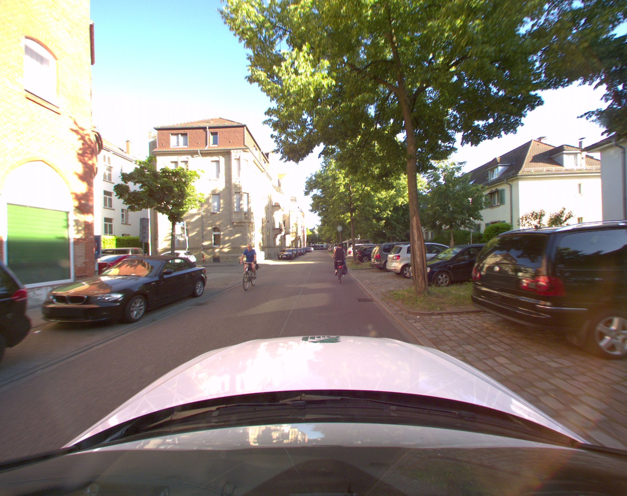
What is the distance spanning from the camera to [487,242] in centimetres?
434

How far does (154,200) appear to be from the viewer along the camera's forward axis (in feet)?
42.8

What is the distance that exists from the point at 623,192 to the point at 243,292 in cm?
1971

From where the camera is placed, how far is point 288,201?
46682 millimetres

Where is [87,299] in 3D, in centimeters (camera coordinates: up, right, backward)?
(-106, -470, -478)

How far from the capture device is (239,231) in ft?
81.9

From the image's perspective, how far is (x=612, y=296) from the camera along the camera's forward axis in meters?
3.02

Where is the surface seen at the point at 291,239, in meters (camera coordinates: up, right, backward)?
(1.65, -6.55, -57.60)

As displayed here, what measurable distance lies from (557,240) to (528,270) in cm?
57

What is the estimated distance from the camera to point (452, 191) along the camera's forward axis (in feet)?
52.7

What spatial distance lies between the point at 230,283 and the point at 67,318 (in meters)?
6.10

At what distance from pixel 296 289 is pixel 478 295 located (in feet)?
18.9

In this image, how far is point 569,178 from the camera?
1880cm

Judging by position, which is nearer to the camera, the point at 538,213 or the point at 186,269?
the point at 186,269

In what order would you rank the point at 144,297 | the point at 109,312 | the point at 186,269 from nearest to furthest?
the point at 109,312
the point at 144,297
the point at 186,269

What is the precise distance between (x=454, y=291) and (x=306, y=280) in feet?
20.2

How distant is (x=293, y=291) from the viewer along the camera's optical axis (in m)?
8.13

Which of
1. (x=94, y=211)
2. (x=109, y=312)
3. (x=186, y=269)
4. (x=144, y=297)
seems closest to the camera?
(x=109, y=312)

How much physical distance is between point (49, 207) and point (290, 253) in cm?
2481

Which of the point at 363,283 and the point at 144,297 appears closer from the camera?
the point at 144,297

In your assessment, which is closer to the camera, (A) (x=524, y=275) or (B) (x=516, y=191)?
(A) (x=524, y=275)

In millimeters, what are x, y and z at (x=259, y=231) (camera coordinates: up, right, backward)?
(1921, -7555, -30275)

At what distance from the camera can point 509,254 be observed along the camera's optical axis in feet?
11.9
